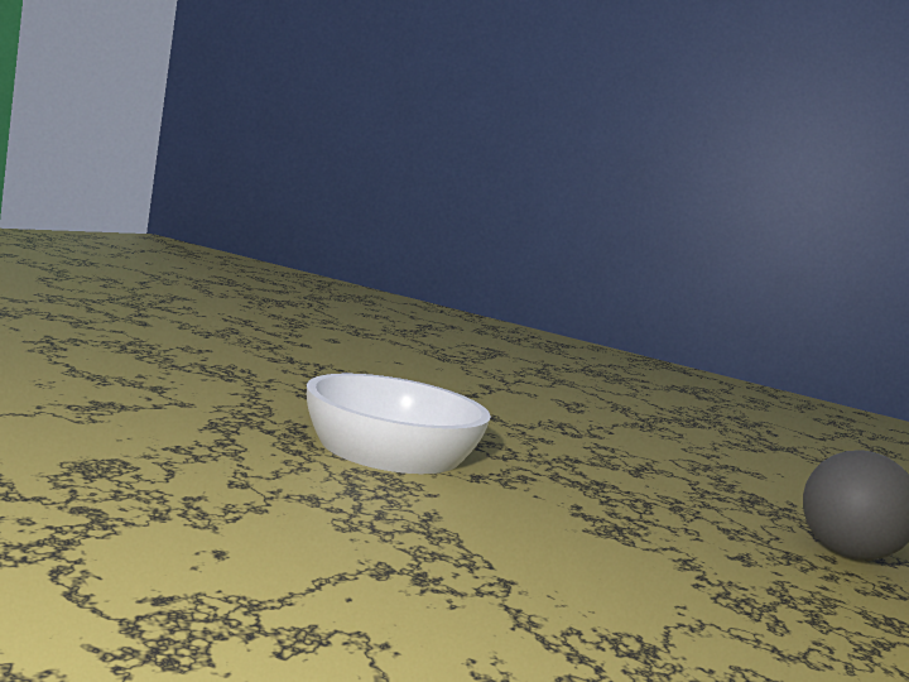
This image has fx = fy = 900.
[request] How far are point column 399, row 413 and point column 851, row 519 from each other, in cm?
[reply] 24.3
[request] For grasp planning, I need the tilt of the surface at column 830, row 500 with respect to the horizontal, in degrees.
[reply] 83
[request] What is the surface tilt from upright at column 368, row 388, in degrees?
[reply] 14
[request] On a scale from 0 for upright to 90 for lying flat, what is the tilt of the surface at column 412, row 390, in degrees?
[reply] 12
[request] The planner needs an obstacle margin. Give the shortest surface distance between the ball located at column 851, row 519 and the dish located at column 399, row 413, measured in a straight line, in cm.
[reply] 16.3
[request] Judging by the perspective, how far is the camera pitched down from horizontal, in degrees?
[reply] 10
